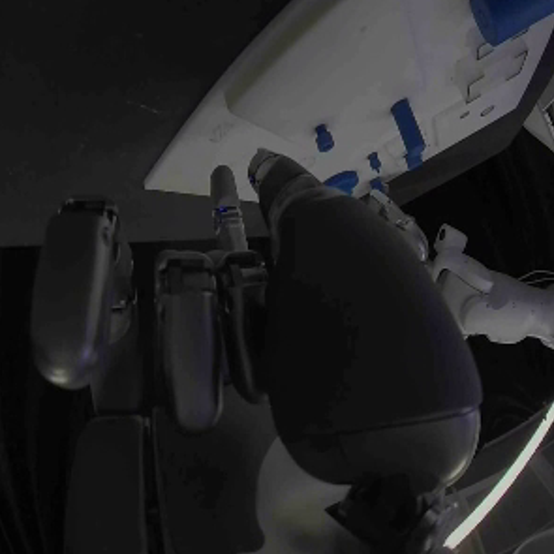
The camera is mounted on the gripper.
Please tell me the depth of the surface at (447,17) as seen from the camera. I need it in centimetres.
It's roughly 11 centimetres from the lens.
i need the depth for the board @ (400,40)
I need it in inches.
It's roughly 4 inches from the lens.
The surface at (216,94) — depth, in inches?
5 inches from the camera.
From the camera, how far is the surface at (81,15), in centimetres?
Roughly 7 centimetres.
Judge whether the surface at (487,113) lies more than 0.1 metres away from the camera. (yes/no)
yes
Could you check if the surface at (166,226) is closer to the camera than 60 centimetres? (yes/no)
yes
